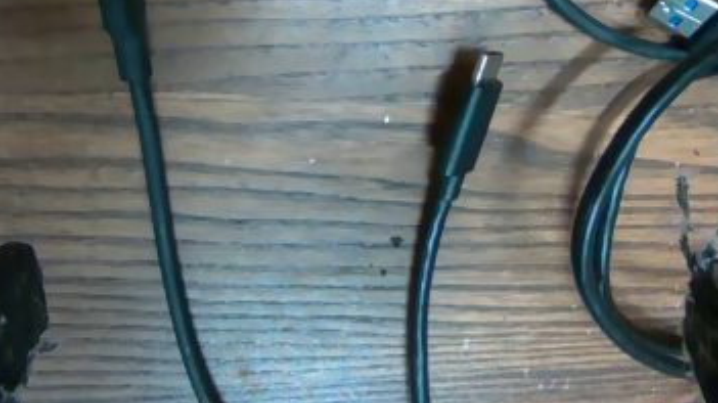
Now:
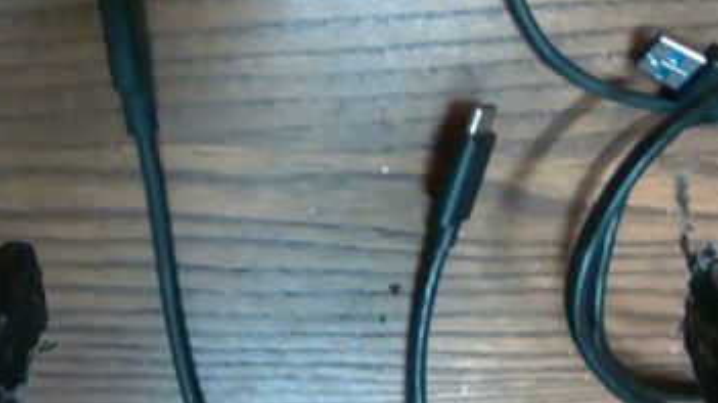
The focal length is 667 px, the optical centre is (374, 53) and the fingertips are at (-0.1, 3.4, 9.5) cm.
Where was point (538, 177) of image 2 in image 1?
[544, 129]
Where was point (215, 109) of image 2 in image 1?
[211, 54]
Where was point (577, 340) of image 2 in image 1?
[585, 299]
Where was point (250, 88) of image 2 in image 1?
[247, 33]
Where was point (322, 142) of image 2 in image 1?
[321, 89]
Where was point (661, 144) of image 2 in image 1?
[669, 97]
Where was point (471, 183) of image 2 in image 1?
[474, 137]
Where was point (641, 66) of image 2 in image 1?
[652, 14]
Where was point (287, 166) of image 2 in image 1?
[285, 115]
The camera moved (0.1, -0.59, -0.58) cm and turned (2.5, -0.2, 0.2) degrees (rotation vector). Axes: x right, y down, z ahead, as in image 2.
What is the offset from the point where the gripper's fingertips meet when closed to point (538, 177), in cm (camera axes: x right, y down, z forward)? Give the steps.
In image 1: (544, 129)
Lens distortion: small
With the camera's turn undone = (544, 129) rotated by (-2.5, 0.2, -0.2) degrees = (548, 158)
Disparity in y = 158 - 177 = -19 px
Pixels from centre = 158 - 53 = 105 px
Depth = (focal length * move down - pixels from centre * move ahead) / disparity = (667 * (-0.59) - 105 * (-0.58)) / (-19) = (-393.53 - (-60.9)) / (-19) = -332.63 / (-19) = 17.5 cm
Right of the camera = (x - centre x) * depth / focal length = (538 - 374) * 17.5 / 667 = 4.3 cm
Down from the camera = (y - centre y) * depth / focal length = (177 - 53) * 17.5 / 667 = 3.3 cm
From the fingertips = (right, down, depth) - fingertips = (4.3, 3.3, 17.5) - (-0.1, 3.4, 9.5) = (4.4, -0.1, 8.0) cm
Is that point where the fingertips would close? no
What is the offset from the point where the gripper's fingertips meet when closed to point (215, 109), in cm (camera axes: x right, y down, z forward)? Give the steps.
In image 1: (211, 54)
Lens distortion: small
With the camera's turn undone = (211, 54) rotated by (-2.5, 0.2, -0.2) degrees = (213, 84)
Disparity in y = 84 - 109 = -25 px
Pixels from centre = 84 - 53 = 31 px
Depth = (focal length * move down - pixels from centre * move ahead) / disparity = (667 * (-0.59) - 31 * (-0.58)) / (-25) = (-393.53 - (-17.98)) / (-25) = -375.55 / (-25) = 15.0 cm
Right of the camera = (x - centre x) * depth / focal length = (215 - 374) * 15.0 / 667 = -3.6 cm
Down from the camera = (y - centre y) * depth / focal length = (109 - 53) * 15.0 / 667 = 1.3 cm
From the fingertips = (right, down, depth) - fingertips = (-3.6, 1.3, 15.0) - (-0.1, 3.4, 9.5) = (-3.5, -2.1, 5.5) cm
Is that point where the fingertips would close? no
